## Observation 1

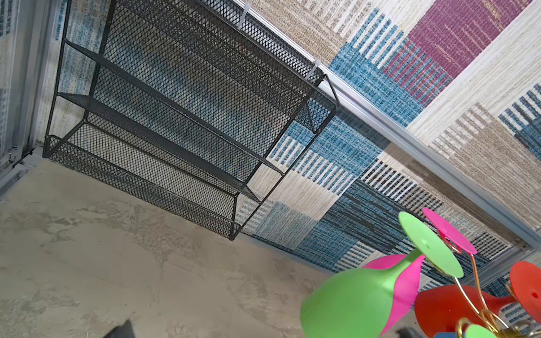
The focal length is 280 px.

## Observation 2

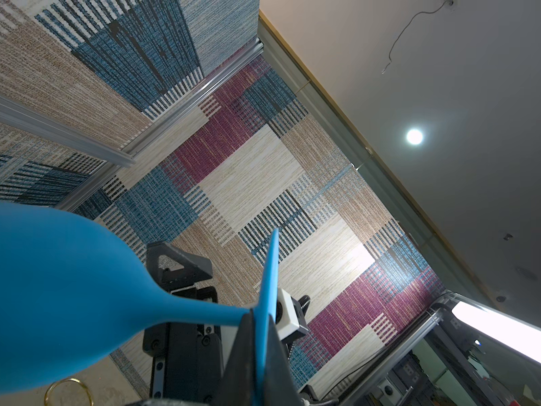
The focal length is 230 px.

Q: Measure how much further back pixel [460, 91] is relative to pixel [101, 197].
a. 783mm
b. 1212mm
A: a. 783mm
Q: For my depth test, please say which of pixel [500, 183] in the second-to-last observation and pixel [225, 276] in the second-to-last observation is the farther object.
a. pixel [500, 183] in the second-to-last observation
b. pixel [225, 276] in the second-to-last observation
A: a. pixel [500, 183] in the second-to-last observation
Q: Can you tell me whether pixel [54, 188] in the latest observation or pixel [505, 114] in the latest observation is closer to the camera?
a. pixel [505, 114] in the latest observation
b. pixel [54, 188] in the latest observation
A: b. pixel [54, 188] in the latest observation
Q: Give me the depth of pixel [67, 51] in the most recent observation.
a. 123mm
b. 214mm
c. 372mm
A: c. 372mm
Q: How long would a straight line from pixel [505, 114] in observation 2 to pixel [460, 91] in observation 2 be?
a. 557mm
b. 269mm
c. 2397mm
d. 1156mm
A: b. 269mm
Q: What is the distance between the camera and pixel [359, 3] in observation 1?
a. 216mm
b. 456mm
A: b. 456mm
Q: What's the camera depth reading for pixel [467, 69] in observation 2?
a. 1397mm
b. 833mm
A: a. 1397mm
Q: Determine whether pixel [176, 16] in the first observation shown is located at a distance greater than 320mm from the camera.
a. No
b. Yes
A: b. Yes
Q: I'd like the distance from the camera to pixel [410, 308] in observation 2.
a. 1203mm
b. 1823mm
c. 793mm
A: c. 793mm
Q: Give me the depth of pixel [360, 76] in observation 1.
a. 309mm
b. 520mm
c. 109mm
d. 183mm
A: b. 520mm
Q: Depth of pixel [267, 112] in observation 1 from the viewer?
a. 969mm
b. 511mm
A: b. 511mm
